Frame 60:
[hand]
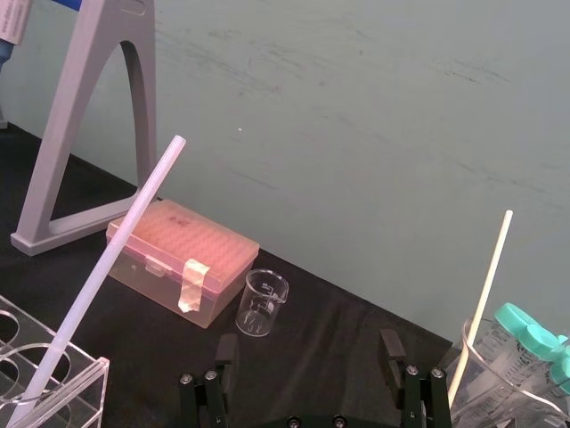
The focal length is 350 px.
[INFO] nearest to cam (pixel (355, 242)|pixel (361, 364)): pixel (361, 364)
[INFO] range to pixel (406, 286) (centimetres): 70
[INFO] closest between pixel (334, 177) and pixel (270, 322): pixel (270, 322)
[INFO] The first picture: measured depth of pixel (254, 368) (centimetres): 28
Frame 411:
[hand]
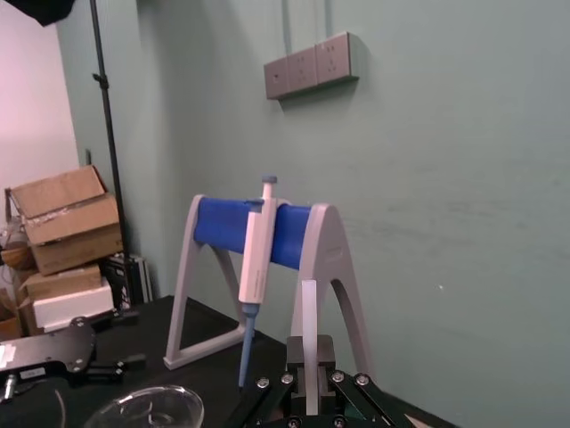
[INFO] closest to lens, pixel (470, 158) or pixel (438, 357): pixel (470, 158)
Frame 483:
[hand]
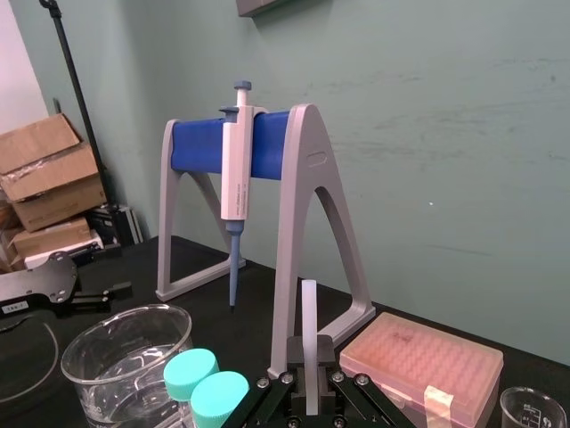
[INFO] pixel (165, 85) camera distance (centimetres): 117
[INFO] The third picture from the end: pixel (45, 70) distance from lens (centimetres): 79
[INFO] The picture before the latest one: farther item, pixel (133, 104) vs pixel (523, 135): pixel (133, 104)
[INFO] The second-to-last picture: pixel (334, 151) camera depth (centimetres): 81
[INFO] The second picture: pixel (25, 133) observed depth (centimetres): 213
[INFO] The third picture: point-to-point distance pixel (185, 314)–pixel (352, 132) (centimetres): 56
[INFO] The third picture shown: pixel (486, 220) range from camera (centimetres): 61
